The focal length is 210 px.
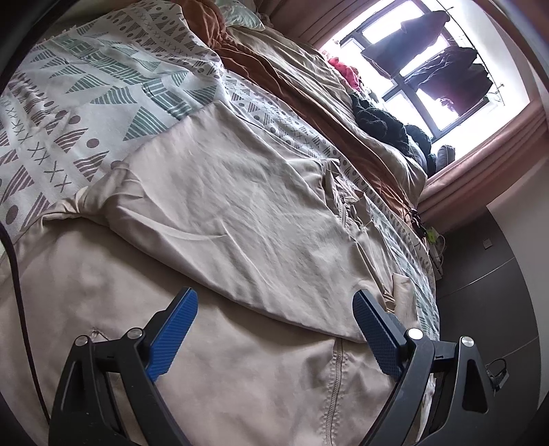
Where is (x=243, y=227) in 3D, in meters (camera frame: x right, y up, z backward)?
(-0.030, 0.006, -0.218)

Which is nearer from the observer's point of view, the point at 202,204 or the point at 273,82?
the point at 202,204

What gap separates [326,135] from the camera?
58.1 cm

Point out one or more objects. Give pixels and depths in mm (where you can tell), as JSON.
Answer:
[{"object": "patterned bedspread", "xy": [86, 86]}, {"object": "dark floor", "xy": [480, 274]}, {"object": "large beige jacket", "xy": [223, 213], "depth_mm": 210}, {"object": "window", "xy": [429, 62]}]

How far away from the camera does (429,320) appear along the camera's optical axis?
51.8 cm

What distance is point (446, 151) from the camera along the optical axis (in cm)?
113.4

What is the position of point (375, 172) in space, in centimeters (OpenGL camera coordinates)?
(38.3, 22.9, -70.3)

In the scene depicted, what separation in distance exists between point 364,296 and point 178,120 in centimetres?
29.9

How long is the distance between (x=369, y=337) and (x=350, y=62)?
6.308 feet

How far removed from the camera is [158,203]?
0.158 meters

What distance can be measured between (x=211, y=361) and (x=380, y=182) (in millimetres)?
783

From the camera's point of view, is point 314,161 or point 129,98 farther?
point 314,161

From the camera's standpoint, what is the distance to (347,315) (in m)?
0.251

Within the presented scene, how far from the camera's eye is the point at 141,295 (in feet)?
0.397

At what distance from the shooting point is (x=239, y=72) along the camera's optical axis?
454mm

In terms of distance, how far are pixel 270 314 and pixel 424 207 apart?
1630mm

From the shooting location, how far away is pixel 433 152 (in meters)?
1.293

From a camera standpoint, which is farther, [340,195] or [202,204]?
[340,195]
